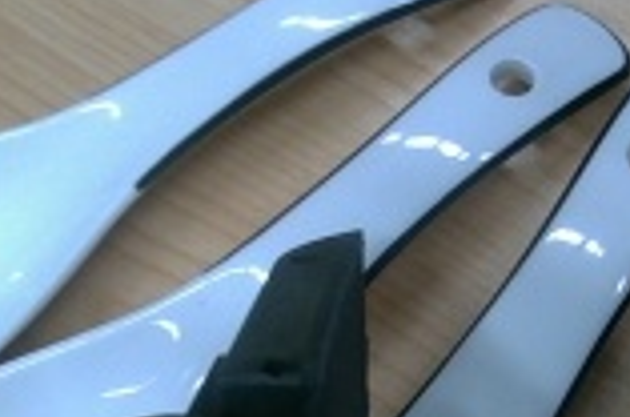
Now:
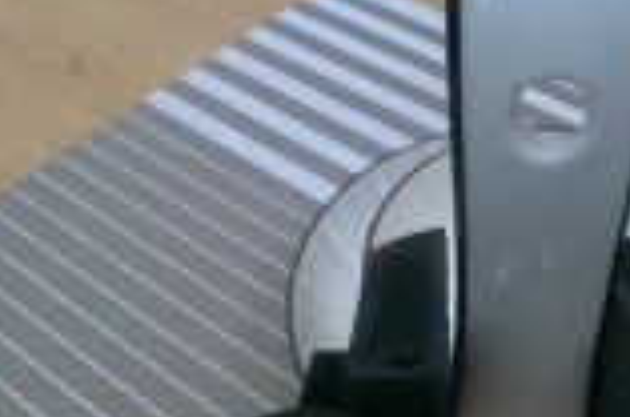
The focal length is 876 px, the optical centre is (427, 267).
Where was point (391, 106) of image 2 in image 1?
out of view
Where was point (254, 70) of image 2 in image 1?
out of view
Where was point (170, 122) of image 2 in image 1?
out of view
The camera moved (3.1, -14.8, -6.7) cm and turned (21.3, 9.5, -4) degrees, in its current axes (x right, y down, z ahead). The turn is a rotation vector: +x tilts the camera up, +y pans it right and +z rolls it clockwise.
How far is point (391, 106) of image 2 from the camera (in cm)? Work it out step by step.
In image 1: out of view, so can't triangulate
Estimated depth ≈ 41.7 cm
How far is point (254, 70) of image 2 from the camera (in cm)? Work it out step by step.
In image 1: out of view, so can't triangulate
Estimated depth ≈ 43.3 cm
